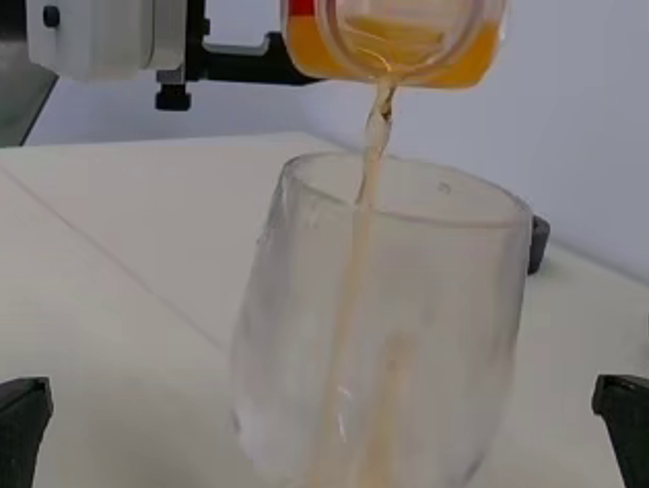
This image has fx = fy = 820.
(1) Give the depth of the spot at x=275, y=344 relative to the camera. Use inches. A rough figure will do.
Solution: Looks like 8 in.
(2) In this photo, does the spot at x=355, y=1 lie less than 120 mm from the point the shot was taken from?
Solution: Nope
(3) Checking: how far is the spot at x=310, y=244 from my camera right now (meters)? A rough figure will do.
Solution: 0.19 m or so.
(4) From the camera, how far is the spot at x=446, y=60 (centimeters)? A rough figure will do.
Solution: 22 cm or so.
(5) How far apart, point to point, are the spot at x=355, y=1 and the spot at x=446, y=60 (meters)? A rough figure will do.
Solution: Somewhere around 0.03 m.
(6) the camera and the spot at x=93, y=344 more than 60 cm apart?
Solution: Nope
